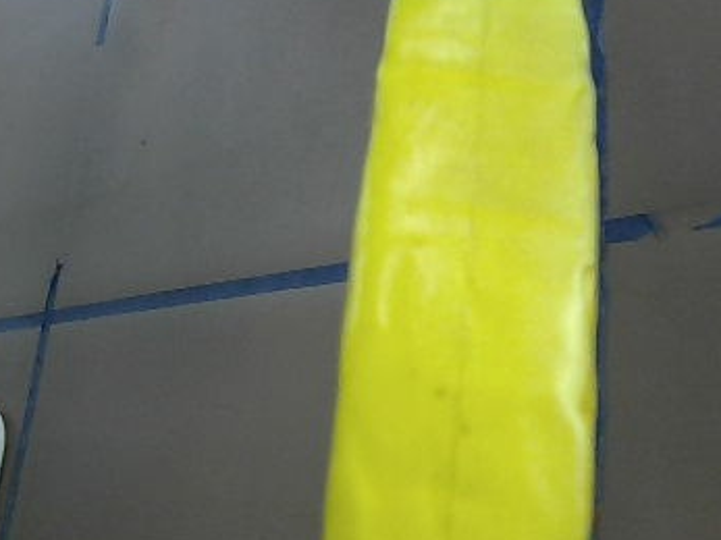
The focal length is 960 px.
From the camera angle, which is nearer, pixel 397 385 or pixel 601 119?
pixel 397 385

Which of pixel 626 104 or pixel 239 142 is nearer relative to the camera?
pixel 626 104

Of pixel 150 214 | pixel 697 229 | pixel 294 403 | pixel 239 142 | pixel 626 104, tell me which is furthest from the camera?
pixel 150 214

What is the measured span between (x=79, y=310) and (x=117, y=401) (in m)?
0.084

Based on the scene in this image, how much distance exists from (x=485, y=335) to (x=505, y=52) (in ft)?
0.144

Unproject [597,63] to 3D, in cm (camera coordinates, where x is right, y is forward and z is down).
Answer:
(9.9, 40.1, -8.7)

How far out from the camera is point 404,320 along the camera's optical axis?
128mm

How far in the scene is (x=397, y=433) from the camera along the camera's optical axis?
0.416 feet

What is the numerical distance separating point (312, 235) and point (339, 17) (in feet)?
0.415

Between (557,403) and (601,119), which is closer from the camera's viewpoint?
(557,403)

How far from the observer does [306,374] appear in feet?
1.534

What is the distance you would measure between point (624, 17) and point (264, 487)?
0.270 meters

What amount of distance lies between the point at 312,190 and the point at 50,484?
0.251 m

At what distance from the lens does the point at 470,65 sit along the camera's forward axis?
0.142 meters

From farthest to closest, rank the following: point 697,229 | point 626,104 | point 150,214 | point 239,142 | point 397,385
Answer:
point 150,214 > point 239,142 > point 626,104 > point 697,229 > point 397,385

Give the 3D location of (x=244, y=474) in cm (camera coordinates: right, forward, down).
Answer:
(-5.7, 47.7, 10.1)

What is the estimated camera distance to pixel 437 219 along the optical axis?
13.3 cm

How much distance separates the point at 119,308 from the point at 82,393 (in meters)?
0.057

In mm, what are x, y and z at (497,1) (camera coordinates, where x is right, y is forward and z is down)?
(21, 145, -41)

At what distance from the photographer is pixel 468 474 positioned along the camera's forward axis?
12.4 cm

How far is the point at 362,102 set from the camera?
1.620ft

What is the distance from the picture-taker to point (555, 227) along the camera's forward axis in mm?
136

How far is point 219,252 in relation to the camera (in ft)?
1.769
